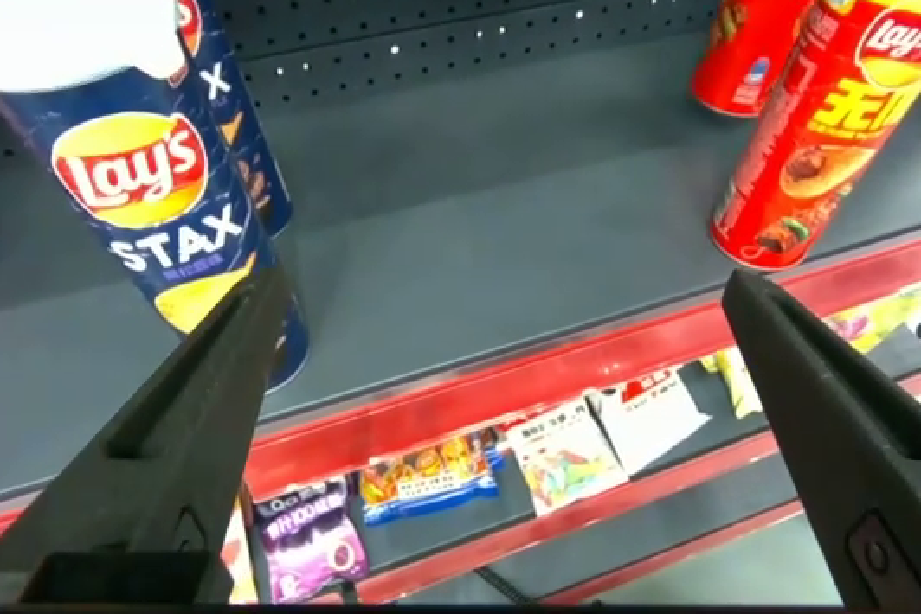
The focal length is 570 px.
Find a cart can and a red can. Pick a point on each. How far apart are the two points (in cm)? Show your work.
Cart can: at (880, 35), depth: about 26.3 cm
Red can: at (757, 19), depth: about 39.7 cm
Gap in the image plane: about 7.7 cm
Depth gap = 39.7 - 26.3 = 13.4 cm
Straight-line distance = sqrt(gap in the image plane^2 + depth gap^2) = sqrt(7.7^2 + 13.4^2) = 15.5 cm
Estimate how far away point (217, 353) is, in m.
0.098
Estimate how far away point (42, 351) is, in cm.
35.2
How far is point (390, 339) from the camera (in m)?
0.351
